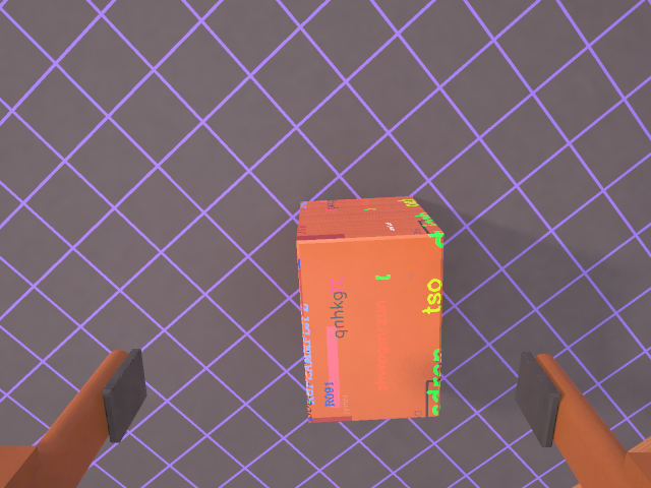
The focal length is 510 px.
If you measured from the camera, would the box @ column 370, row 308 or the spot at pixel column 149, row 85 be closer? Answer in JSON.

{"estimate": "box @ column 370, row 308"}

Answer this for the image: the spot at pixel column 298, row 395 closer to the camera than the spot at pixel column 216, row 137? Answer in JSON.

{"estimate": false}

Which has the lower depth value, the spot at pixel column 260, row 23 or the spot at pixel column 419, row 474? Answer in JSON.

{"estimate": "spot at pixel column 260, row 23"}

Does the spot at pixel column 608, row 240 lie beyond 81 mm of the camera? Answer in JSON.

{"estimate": true}

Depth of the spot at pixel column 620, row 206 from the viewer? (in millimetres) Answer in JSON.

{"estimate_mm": 197}

